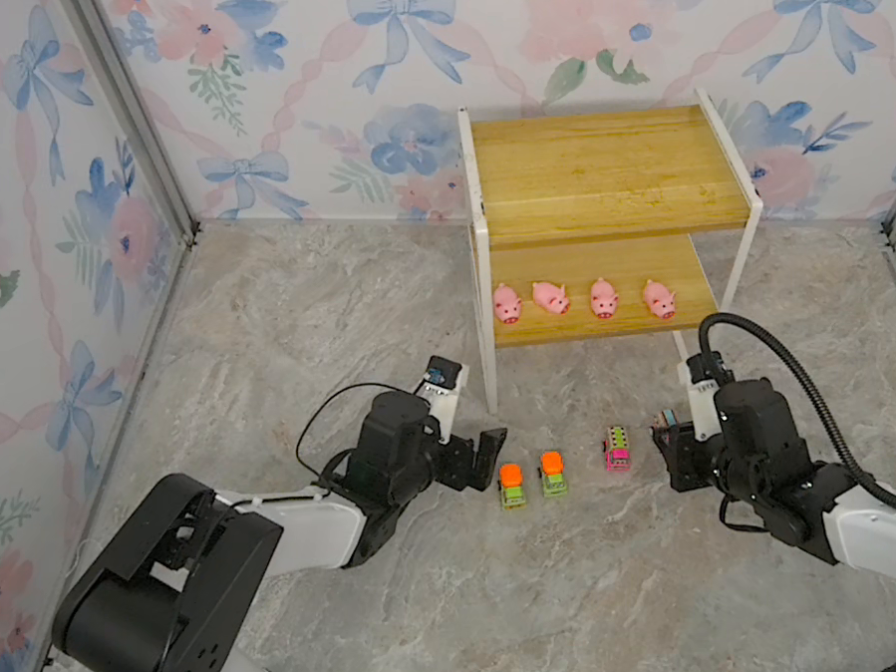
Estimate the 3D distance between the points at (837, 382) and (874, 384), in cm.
5.1
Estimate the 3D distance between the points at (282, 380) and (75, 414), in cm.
25.7
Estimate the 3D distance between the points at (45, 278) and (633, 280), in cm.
70.8
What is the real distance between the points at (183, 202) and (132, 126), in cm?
17.2
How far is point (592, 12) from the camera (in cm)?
97.8
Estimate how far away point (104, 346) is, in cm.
99.2
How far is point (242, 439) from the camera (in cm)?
98.5
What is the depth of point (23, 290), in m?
0.844
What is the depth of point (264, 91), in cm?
107.1
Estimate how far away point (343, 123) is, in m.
1.116
